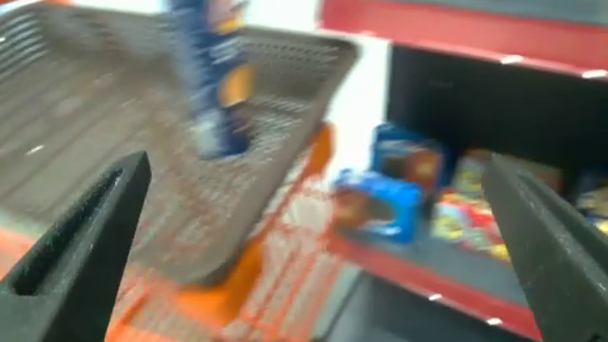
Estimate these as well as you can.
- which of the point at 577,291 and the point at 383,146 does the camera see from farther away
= point at 383,146
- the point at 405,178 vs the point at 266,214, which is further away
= point at 405,178
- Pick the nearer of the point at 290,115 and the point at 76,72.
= point at 290,115
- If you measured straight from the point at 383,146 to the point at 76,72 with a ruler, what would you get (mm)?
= 499
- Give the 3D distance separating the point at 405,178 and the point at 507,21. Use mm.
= 377
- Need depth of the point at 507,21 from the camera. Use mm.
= 421
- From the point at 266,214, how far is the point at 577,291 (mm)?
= 296
